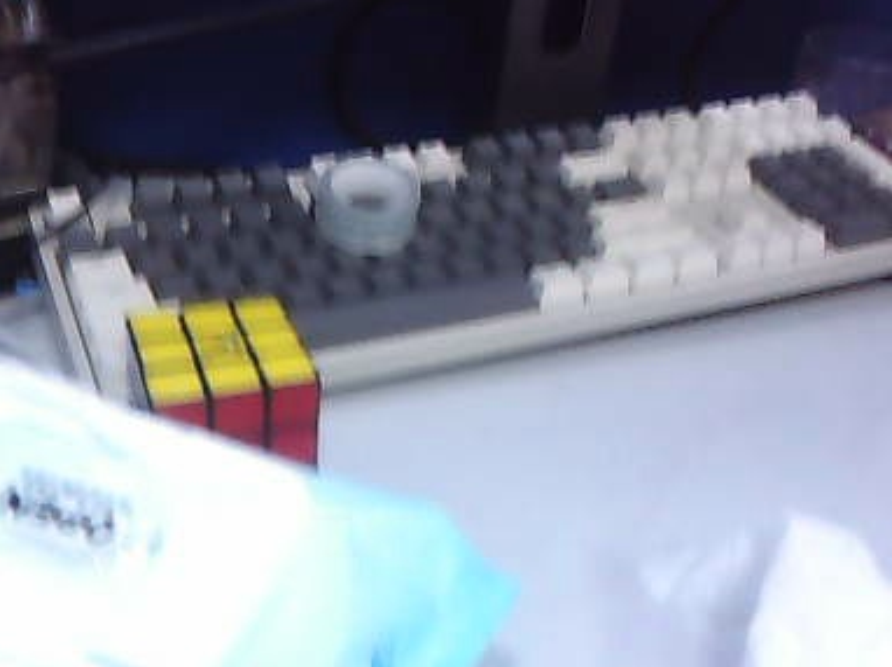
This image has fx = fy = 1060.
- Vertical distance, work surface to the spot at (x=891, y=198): 0.044 m
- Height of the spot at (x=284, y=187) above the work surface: 0.045 m
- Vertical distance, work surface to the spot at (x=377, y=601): 0.040 m
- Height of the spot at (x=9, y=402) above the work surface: 0.067 m
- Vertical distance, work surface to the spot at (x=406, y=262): 0.037 m
